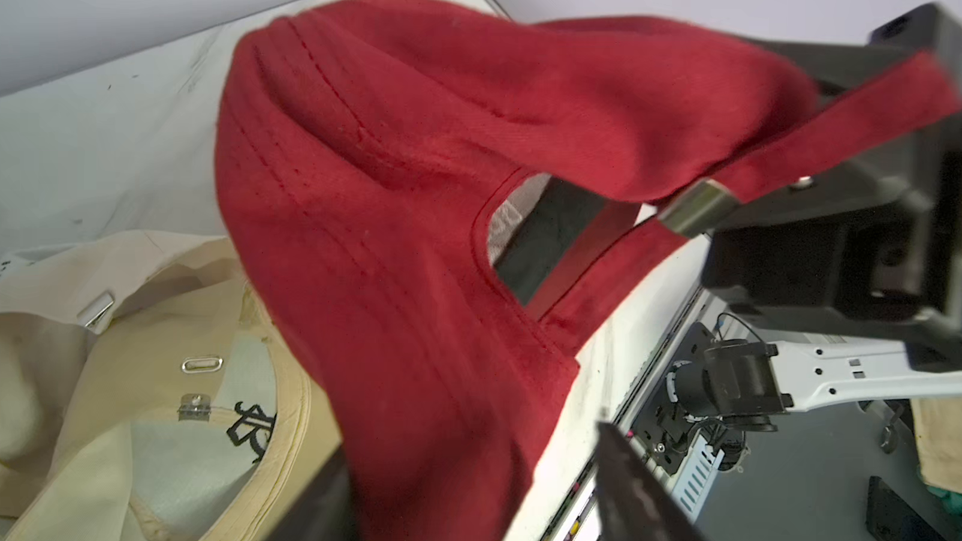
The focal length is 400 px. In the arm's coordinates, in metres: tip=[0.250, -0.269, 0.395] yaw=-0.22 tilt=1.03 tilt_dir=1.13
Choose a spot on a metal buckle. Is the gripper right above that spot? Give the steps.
Metal buckle: at (698, 206)
Spot straight below the gripper: (365, 462)
Gap right in the image ≈ 0.062 m
Gap up in the image ≈ 0.062 m
Image right, in the arm's axes = (cos(yaw), sin(yaw)) = (cos(-0.22), sin(-0.22)) = (0.976, -0.218)
Image up, in the arm's axes = (-sin(yaw), cos(yaw)) = (0.218, 0.976)
Move = gap right * image right + gap up * image up = 0.062 * (0.976, -0.218) + 0.062 * (0.218, 0.976) = (0.074, 0.047) m
New position = tip + move = (0.250, -0.269) + (0.074, 0.047) = (0.324, -0.222) m
Length of the move = sqrt(0.074^2 + 0.047^2) = 0.088 m
Lined up (within 0.02 m)? 0.088 >= 0.02, so no
